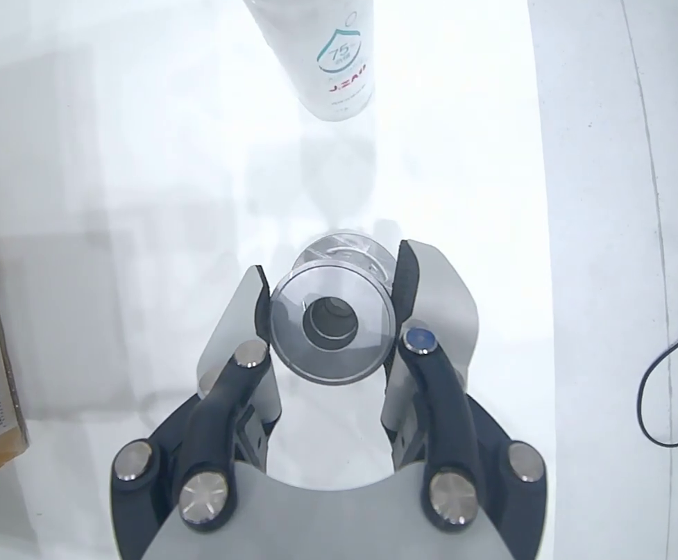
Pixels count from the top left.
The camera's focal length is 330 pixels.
For the surface at (244, 226) and the surface at (497, 470), whose distance to the camera is larger?
=> surface at (244, 226)
For the surface at (492, 542) and the surface at (341, 457), whose distance to the camera is larger?
=> surface at (341, 457)
For the surface at (366, 346) and the surface at (53, 190), whose distance to the camera is larger?
=> surface at (53, 190)
Distance between the surface at (366, 346) and the surface at (244, 226) please
(in centimetres) Leave out the unit.
=> 11.8
